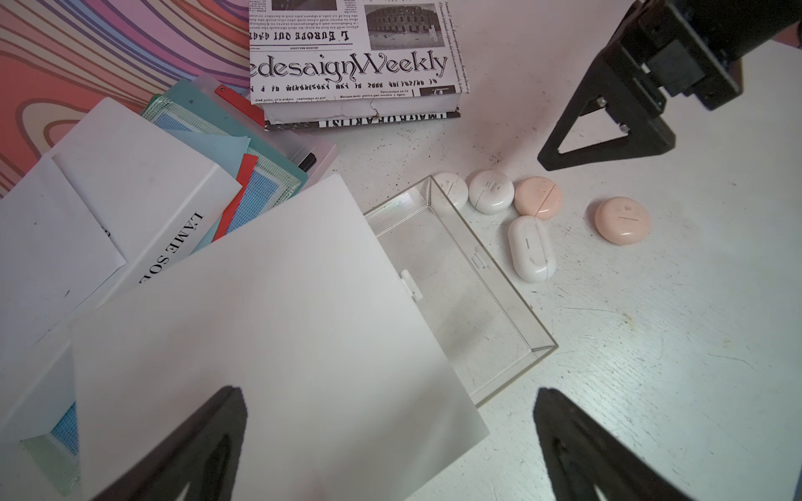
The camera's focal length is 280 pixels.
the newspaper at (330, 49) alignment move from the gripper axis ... 8.5 cm to the left / 13.2 cm up
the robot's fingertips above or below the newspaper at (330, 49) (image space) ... below
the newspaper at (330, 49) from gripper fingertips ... 36.9 cm
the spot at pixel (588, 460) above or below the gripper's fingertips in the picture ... below
